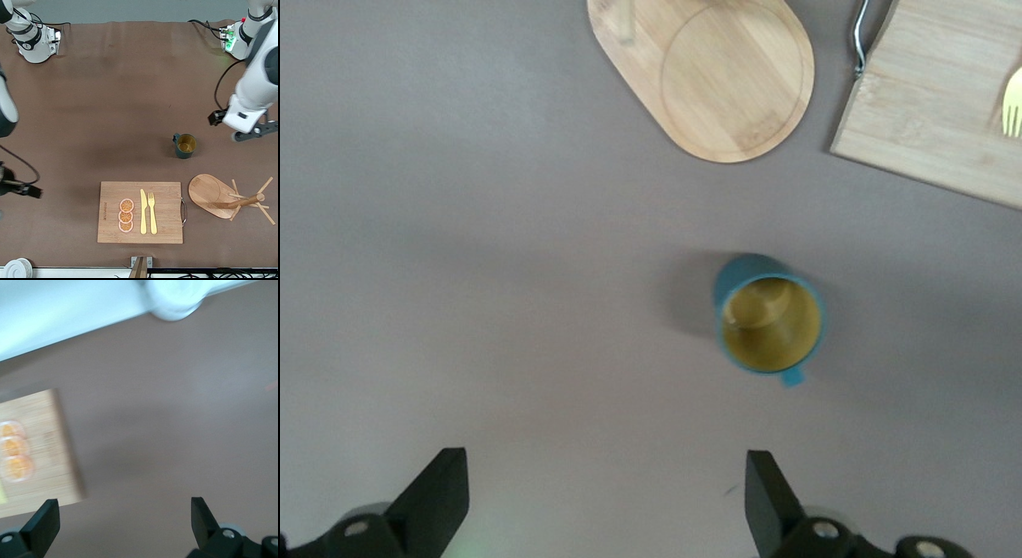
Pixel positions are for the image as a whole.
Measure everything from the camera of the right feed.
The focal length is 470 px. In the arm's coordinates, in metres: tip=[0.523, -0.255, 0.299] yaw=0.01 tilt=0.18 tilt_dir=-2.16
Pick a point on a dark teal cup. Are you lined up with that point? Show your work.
Dark teal cup: at (769, 322)
Going straight down, the gripper lands at: (656, 288)
Gap right in the image ≈ 0.108 m
Gap up in the image ≈ -0.032 m
Image right, in the arm's axes = (cos(yaw), sin(yaw)) = (cos(0.01), sin(0.01)) = (1.000, 0.010)
Image up, in the arm's axes = (-sin(yaw), cos(yaw)) = (-0.010, 1.000)
Move = gap right × image right + gap up × image up = 0.108 × (1.000, 0.010) + (-0.032) × (-0.010, 1.000) = (0.108, -0.031) m
New position = tip + move = (0.523, -0.255) + (0.108, -0.031) = (0.631, -0.286) m
Distance to move = √(0.108² + (-0.031)²) = 0.112 m
Lined up (within 0.02 m)? 0.112 ≥ 0.02, so no
